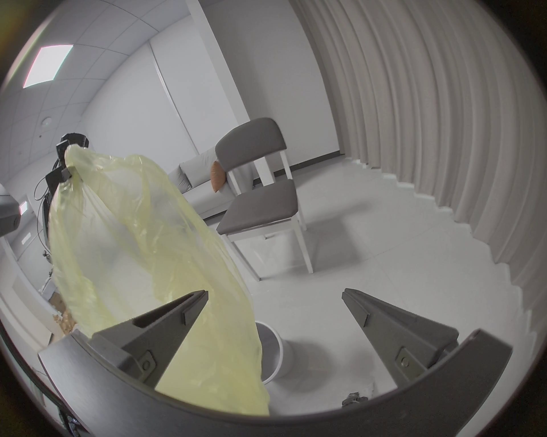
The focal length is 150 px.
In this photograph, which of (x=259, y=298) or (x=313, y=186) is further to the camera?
(x=313, y=186)

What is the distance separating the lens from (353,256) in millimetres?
750

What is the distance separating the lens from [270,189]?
77.3 centimetres

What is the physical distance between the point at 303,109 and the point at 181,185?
79.37 inches

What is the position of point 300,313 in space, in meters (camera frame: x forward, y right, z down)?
(0.621, 0.133, 0.449)

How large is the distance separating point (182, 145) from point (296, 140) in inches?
66.06

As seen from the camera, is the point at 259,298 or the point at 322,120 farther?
the point at 322,120

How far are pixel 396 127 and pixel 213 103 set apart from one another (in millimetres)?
2074

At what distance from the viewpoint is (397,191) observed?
39.28 inches

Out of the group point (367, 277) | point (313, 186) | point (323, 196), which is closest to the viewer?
point (367, 277)

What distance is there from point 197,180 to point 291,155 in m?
1.40

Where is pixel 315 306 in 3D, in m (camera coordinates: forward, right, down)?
(0.621, 0.202, 0.415)

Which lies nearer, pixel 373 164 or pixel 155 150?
pixel 373 164

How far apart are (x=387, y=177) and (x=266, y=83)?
1.85 metres

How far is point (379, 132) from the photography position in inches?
43.15

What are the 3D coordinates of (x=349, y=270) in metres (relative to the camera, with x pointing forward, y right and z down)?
(0.697, 0.404, 0.268)

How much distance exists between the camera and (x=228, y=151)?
30.39 inches

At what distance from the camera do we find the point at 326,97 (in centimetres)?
158.4

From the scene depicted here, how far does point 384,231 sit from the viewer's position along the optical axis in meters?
0.78

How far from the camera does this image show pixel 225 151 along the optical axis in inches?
30.43

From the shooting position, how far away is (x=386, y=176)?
4.003 ft

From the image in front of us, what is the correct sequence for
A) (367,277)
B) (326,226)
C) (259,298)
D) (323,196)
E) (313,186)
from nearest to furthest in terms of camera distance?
(367,277)
(259,298)
(326,226)
(323,196)
(313,186)

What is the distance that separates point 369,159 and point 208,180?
6.496ft
